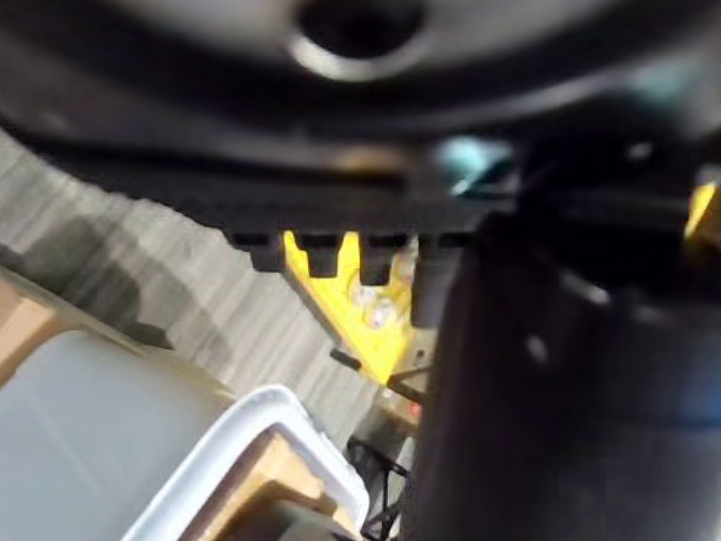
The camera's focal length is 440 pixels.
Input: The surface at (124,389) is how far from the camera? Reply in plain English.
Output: The surface at (124,389) has a depth from the camera of 39 cm.
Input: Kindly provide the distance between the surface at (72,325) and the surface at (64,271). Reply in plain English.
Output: The Euclidean distance from the surface at (72,325) to the surface at (64,271) measures 30 cm.
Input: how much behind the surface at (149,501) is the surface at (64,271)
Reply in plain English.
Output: The front-to-back separation from the surface at (149,501) back to the surface at (64,271) is 42 cm.
